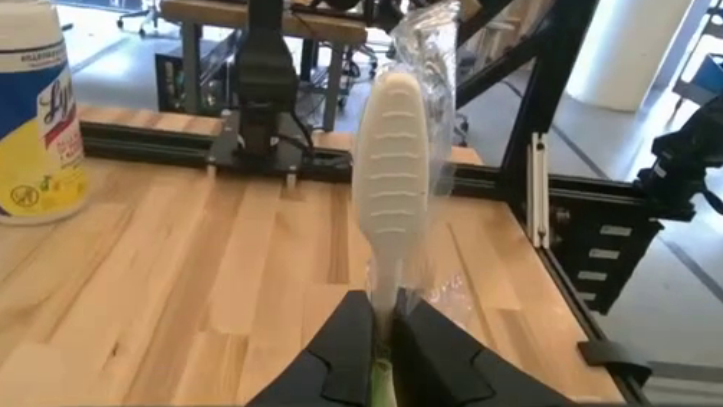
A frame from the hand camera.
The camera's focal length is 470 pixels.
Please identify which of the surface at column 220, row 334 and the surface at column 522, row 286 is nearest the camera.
surface at column 220, row 334
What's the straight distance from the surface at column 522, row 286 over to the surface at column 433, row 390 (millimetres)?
475
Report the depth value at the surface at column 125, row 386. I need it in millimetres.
327
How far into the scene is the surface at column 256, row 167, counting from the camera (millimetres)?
621
